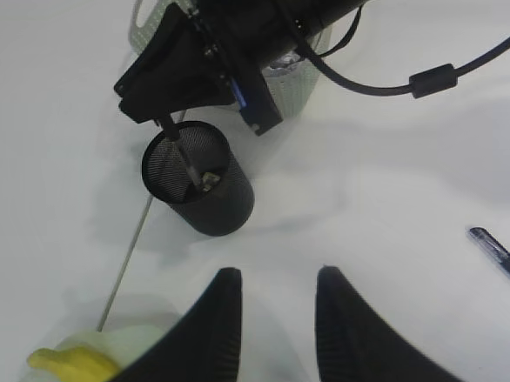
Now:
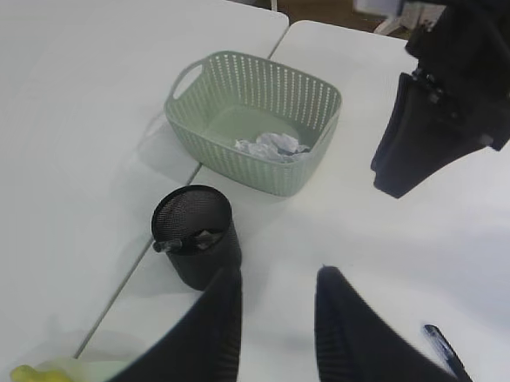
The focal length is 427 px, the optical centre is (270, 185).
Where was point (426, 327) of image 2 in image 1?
[471, 231]
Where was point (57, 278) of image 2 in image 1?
[63, 249]
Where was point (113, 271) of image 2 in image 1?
[120, 232]
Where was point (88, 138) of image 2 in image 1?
[62, 93]
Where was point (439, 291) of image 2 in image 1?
[480, 188]
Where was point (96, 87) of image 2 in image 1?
[57, 33]
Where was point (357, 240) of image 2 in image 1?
[378, 149]
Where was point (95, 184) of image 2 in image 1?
[80, 143]
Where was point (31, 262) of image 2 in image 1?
[34, 237]
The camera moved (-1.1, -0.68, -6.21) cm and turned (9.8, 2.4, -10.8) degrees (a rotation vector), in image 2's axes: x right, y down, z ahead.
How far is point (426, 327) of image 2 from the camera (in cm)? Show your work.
In image 1: (471, 231)
Lens distortion: small
With the camera's turn undone = (471, 231) rotated by (-9.8, -2.4, 10.8) degrees = (438, 342)
Parallax in y = 342 - 327 = 15 px
Pixels from centre = 342 - 185 = 157 px
Depth = (focal length · move down - pixels from centre · move ahead) / parallax = (427 · (-0.68) - 157 · (-6.21)) / 15 = (-290.36 - (-974.97)) / 15 = 684.61 / 15 = 45.6 cm
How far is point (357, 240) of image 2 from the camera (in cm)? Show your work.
In image 1: (378, 149)
Lens distortion: small
With the camera's turn undone = (378, 149) rotated by (-9.8, -2.4, 10.8) degrees = (358, 241)
Parallax in x = 358 - 357 = 1 px, too small to triangulate
Estimated depth ≈ 52.8 cm
